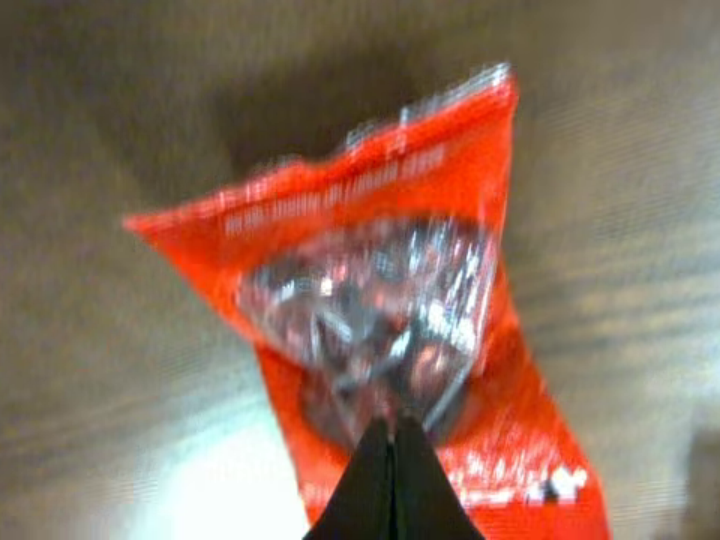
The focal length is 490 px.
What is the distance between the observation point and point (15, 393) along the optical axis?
0.737ft

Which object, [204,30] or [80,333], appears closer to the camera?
[204,30]

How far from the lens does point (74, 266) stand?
0.193 metres

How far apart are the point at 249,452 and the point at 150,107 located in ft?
0.461

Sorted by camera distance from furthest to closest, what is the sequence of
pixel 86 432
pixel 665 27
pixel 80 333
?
1. pixel 86 432
2. pixel 80 333
3. pixel 665 27

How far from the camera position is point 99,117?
0.168 meters

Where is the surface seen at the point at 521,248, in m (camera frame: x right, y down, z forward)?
(0.053, -0.007, 0.155)

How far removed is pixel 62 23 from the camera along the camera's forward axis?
15.9cm

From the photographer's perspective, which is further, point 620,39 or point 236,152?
point 236,152

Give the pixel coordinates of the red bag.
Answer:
[369, 302]

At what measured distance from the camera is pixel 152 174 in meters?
0.172

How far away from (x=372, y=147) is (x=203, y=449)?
15.1 cm

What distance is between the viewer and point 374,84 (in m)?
0.146

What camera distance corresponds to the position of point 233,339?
191 mm

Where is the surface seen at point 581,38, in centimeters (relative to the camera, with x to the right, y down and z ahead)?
(6.2, -6.5, 13.0)

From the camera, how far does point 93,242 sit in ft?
0.614

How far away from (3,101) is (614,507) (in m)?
0.269

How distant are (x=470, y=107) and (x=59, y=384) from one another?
20.3cm
